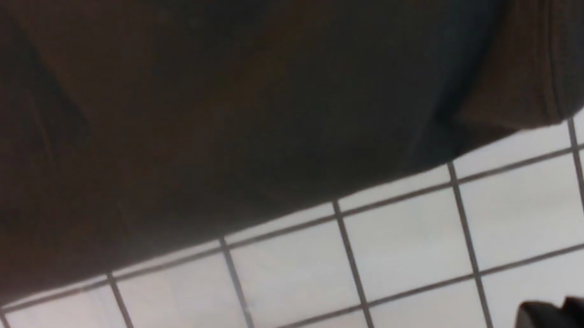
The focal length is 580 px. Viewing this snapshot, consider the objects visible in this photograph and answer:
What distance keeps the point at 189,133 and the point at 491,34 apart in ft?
0.371

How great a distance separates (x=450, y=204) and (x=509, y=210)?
23 millimetres

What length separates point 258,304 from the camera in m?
0.231

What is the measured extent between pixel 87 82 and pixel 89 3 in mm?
27

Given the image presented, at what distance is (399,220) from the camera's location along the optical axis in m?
0.220

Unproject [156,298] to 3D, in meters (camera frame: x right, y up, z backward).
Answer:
(-0.053, -0.053, -0.234)

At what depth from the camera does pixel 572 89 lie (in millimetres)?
195

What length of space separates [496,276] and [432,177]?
4.8 centimetres

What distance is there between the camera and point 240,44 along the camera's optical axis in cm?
21.2

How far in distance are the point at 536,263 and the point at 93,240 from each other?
17.0 cm

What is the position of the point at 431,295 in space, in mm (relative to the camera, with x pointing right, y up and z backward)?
(55, -52, -224)

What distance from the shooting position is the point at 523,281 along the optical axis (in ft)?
0.721

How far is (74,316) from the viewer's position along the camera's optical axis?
0.782ft

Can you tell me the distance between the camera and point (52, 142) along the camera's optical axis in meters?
0.225

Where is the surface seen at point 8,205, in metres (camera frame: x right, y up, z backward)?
(-0.105, -0.016, -0.228)

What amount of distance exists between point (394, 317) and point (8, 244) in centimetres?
15.0

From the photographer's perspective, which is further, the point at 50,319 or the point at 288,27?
the point at 50,319

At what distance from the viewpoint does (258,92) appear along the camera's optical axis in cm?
20.9

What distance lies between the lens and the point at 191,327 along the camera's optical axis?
0.235 metres
